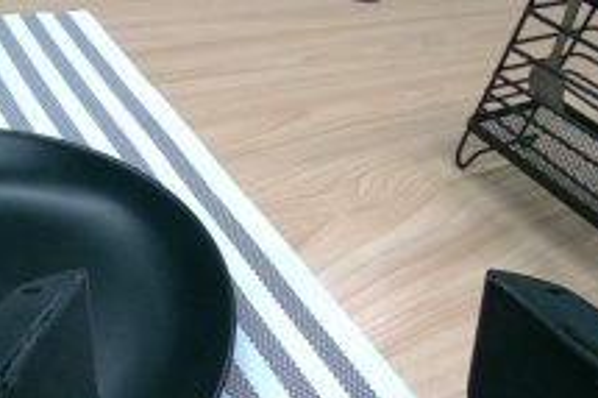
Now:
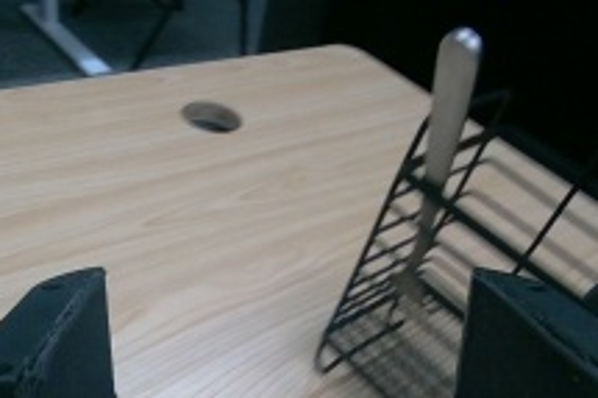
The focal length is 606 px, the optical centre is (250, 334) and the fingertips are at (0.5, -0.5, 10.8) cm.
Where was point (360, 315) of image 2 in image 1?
[503, 114]
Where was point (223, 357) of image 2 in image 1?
[376, 149]
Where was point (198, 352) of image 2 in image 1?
[355, 142]
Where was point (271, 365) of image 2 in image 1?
[416, 159]
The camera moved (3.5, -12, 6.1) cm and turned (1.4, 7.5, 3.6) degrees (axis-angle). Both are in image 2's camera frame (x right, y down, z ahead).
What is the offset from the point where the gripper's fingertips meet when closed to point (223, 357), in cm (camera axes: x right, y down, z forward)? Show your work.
Match in image 1: (376, 149)
Lens distortion: small
Without the rotation = (376, 149) rotated by (-1.4, -7.5, -3.6) degrees = (283, 163)
Parallax in y = 163 - 357 = -194 px
Pixels from centre = 163 - 334 = -171 px
Depth = (focal length × move down - pixels from centre × move ahead) / parallax = (606 × (-12) - (-171) × 6.1) / (-194) = (-7272 - (-1043.1)) / (-194) = -6228.9 / (-194) = 32.1 cm
Right of the camera = (x - centre x) × depth / focal length = (223 - 250) × 32.1 / 606 = -1.4 cm
Down from the camera = (y - centre y) × depth / focal length = (357 - 334) × 32.1 / 606 = 1.2 cm
Offset = (right, down, depth) - fingertips = (-1.4, 1.2, 32.1) - (0.5, -0.5, 10.8) = (-1.9, 1.7, 21.3) cm
If I closed now, would that point be between the fingertips? no
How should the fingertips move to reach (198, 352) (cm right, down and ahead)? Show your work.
Match in image 1: (355, 142)
Lens distortion: small
Without the rotation = (355, 142) rotated by (-1.4, -7.5, -3.6) degrees = (263, 157)
Parallax in y = 157 - 352 = -195 px
Pixels from centre = 157 - 334 = -177 px
Depth = (focal length × move down - pixels from centre × move ahead) / parallax = (606 × (-12) - (-177) × 6.1) / (-195) = (-7272 - (-1079.7)) / (-195) = -6192.3 / (-195) = 31.8 cm
Right of the camera = (x - centre x) × depth / focal length = (198 - 250) × 31.8 / 606 = -2.7 cm
Down from the camera = (y - centre y) × depth / focal length = (352 - 334) × 31.8 / 606 = 0.9 cm
Offset = (right, down, depth) - fingertips = (-2.7, 0.9, 31.8) - (0.5, -0.5, 10.8) = (-3.2, 1.4, 21.0) cm
If I closed now, would that point be between the fingertips? no
